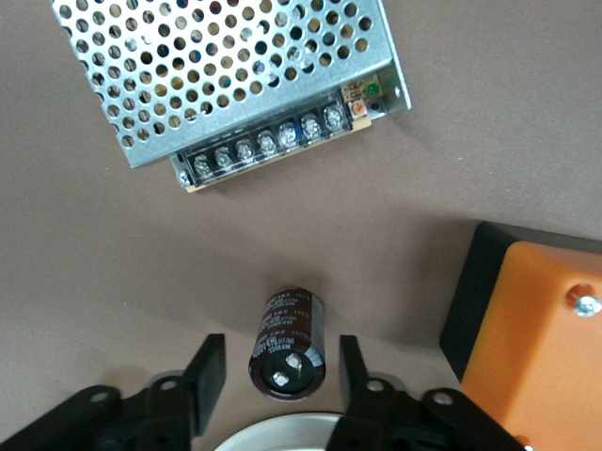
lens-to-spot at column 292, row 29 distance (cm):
11.2
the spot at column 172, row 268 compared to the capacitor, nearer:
capacitor
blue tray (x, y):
not visible
